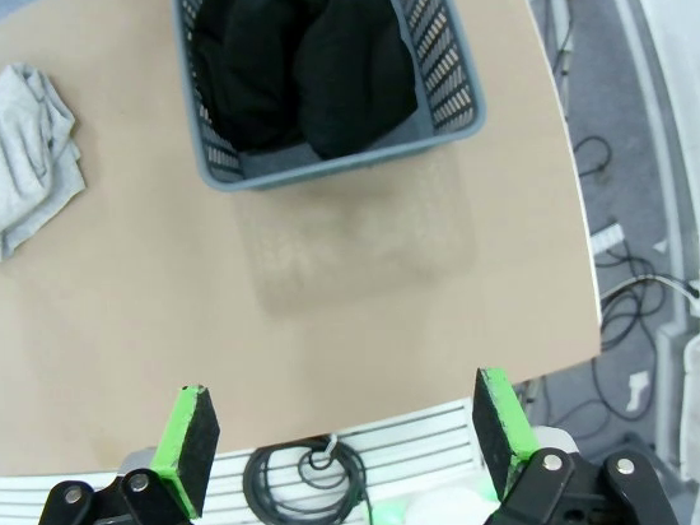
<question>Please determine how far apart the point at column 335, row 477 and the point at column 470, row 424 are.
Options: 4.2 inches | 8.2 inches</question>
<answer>8.2 inches</answer>
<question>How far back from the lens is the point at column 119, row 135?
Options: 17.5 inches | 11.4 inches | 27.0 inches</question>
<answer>17.5 inches</answer>
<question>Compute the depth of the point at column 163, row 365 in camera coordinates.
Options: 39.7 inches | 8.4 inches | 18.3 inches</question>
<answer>18.3 inches</answer>
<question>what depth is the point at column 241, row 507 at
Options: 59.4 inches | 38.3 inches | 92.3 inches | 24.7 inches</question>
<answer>24.7 inches</answer>
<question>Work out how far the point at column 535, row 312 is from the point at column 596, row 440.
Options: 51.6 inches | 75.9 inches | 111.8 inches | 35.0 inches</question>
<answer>51.6 inches</answer>
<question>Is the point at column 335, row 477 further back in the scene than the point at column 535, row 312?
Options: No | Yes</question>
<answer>Yes</answer>
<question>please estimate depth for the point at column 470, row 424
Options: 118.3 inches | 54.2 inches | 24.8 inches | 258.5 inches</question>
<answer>24.8 inches</answer>
